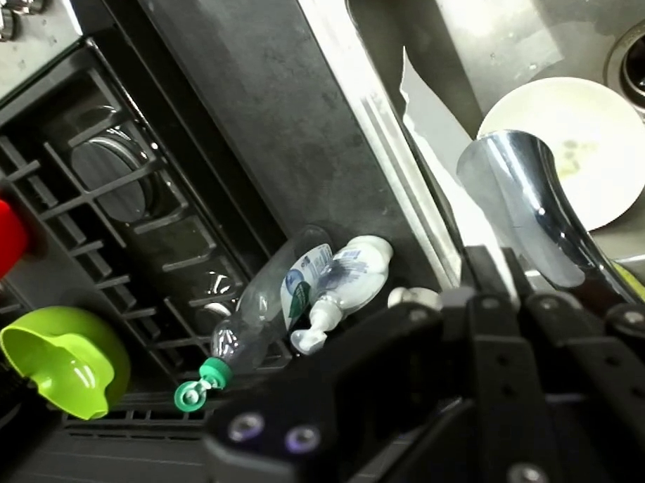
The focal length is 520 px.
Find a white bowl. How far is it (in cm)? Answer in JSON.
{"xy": [565, 109], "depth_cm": 54.5}
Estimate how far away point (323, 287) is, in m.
0.564
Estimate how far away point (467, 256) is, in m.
0.163
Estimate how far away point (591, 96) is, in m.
0.512
